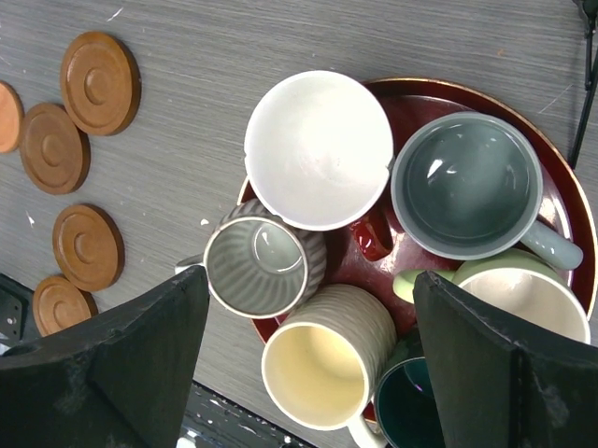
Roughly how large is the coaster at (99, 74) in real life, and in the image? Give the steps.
Physical size ≈ 10.8 cm
Opposite edges: (100, 32), (100, 134)
Size in the image = 134 - 32 = 102 px
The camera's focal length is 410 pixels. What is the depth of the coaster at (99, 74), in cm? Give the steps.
Depth = focal length · physical size / size in the image = 410 · 10.8 / 102 = 43.4 cm
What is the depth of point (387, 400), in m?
0.309
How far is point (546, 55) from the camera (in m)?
0.296
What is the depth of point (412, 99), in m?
0.327
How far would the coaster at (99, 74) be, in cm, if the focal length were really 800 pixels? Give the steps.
Depth = focal length · physical size / size in the image = 800 · 10.8 / 102 = 84.7 cm
